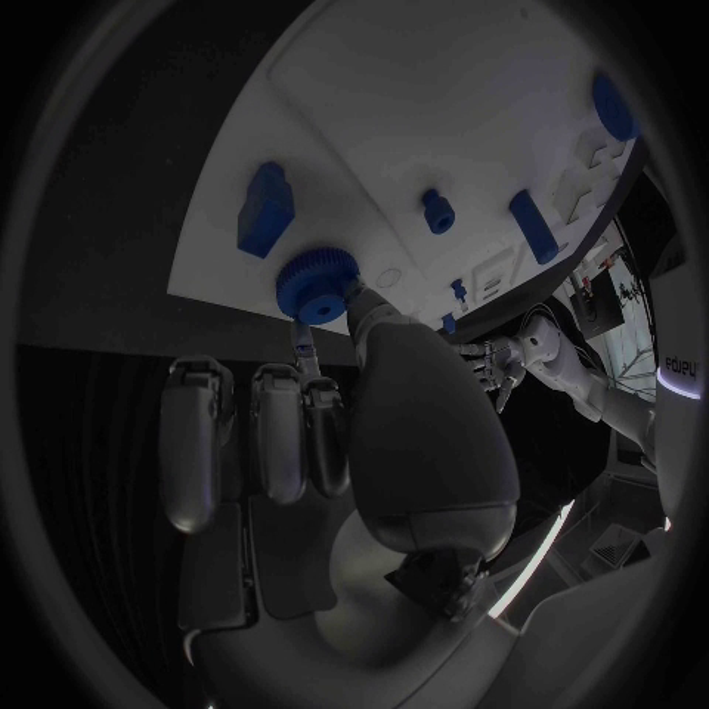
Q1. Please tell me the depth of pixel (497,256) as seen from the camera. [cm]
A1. Close to 17.0 cm.

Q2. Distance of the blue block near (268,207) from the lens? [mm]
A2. 55 mm.

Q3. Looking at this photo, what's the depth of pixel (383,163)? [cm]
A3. About 6.3 cm from the camera.

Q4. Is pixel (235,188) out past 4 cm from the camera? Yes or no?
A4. yes

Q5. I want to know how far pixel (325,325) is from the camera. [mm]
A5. About 209 mm.

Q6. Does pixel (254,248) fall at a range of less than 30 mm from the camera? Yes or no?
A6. no

